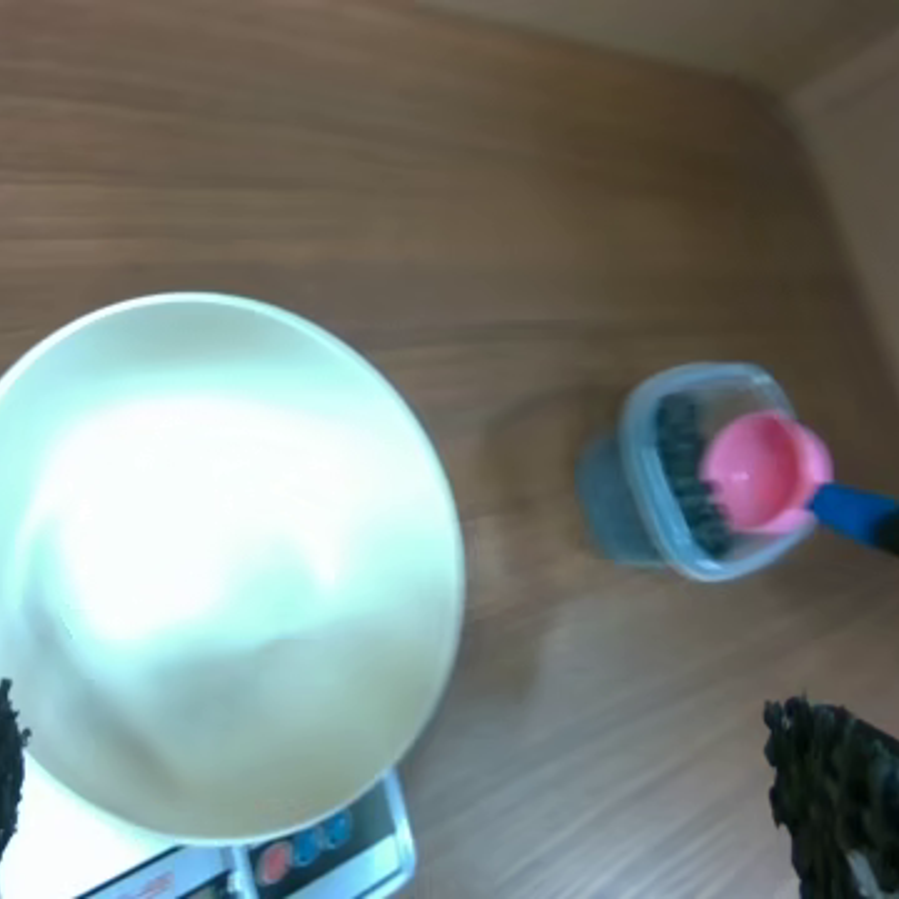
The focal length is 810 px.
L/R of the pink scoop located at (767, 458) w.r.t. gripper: Right.
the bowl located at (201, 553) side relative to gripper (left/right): Left.
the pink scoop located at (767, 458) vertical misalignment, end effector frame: Down 13.6 centimetres.
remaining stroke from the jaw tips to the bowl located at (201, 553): 19.5 centimetres.
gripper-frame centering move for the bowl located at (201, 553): Left 8.4 centimetres and down 10.2 centimetres.
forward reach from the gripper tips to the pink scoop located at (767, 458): 34.7 centimetres.
